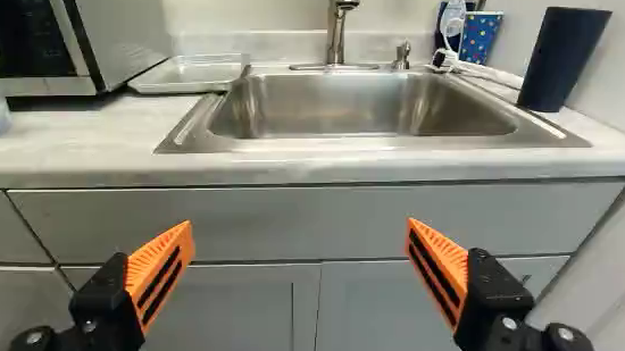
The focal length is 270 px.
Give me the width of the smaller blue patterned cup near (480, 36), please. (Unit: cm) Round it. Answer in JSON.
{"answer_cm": 8}
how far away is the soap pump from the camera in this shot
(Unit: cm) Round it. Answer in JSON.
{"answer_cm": 77}
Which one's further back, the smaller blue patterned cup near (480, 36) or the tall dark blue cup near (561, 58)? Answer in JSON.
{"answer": "smaller blue patterned cup"}
